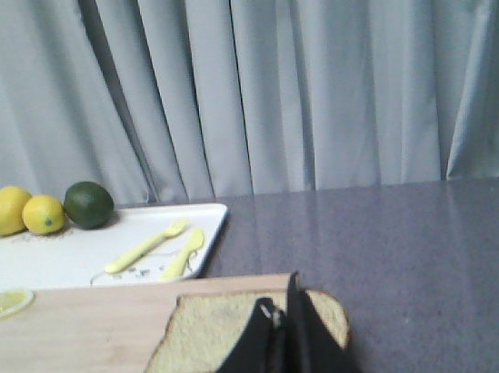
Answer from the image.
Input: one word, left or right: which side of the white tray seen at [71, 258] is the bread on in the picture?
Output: right
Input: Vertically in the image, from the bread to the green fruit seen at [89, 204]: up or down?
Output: up
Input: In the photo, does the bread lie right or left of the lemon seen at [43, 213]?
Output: right
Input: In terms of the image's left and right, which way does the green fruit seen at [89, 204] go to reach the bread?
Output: right
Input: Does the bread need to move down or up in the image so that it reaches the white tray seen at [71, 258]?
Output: up
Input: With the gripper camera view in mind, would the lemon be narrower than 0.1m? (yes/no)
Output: Yes.
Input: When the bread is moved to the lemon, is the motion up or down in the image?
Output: up
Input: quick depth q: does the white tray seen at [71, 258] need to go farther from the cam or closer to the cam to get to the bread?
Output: closer
